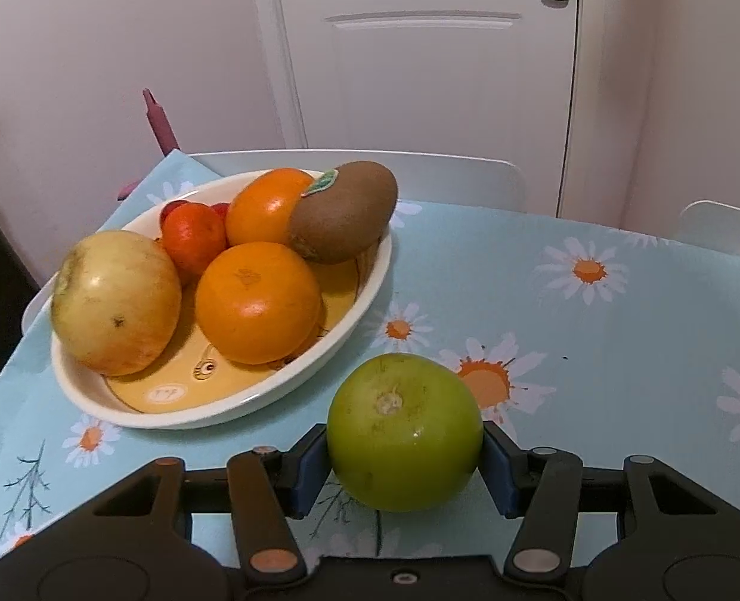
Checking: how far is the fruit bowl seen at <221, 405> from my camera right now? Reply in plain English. Around 0.159 metres.
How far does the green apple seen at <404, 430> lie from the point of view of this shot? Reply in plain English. 0.115 metres from the camera.
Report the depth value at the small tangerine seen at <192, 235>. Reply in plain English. Close to 0.223 metres.
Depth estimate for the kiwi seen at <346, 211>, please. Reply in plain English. 0.196 metres, roughly.
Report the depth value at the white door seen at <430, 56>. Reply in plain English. That's 1.010 metres.
